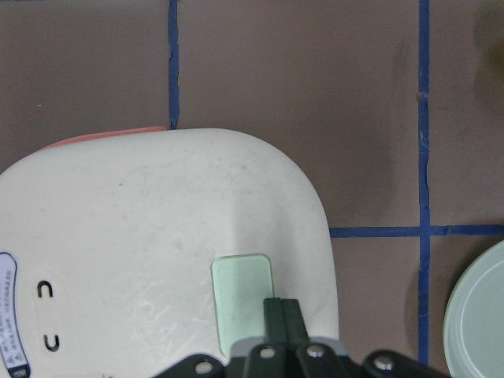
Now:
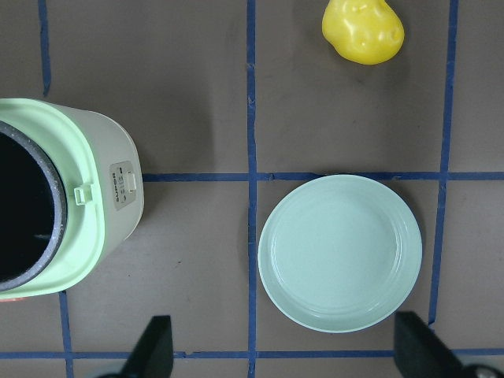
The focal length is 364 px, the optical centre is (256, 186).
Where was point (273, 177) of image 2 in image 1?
[451, 231]
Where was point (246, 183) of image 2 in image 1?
[417, 239]
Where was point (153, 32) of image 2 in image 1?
[306, 57]
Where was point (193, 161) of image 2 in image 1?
[350, 212]
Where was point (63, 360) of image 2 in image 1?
out of view
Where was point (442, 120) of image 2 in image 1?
out of view
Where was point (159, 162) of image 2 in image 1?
hidden
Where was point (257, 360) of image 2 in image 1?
out of view
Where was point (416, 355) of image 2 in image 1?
on the gripper
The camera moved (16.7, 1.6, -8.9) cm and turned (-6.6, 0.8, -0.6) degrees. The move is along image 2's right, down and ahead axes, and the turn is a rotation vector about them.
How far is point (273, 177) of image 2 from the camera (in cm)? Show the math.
Same point in image 1: (451, 231)
Lens distortion: small
With the camera's turn undone = (451, 231) rotated by (6.6, -0.8, 0.6) degrees = (443, 191)
Shift in x = 443 − 273 = 170 px
Pixels from centre = 443 − 256 = 187 px
Depth = (focal length × move right − pixels from centre × move ahead) / shift = (364 × 16.7 − 187 × (-8.9)) / 170 = (6078.8 − (-1664.3)) / 170 = 7743.1 / 170 = 45.5 cm
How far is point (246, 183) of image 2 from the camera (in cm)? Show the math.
Same point in image 1: (417, 239)
Lens distortion: small
With the camera's turn undone = (417, 239) rotated by (6.6, -0.8, 0.6) degrees = (409, 198)
Shift in x = 409 − 246 = 163 px
Pixels from centre = 409 − 256 = 153 px
Depth = (focal length × move right − pixels from centre × move ahead) / shift = (364 × 16.7 − 153 × (-8.9)) / 163 = (6078.8 − (-1361.7)) / 163 = 7440.5 / 163 = 45.6 cm
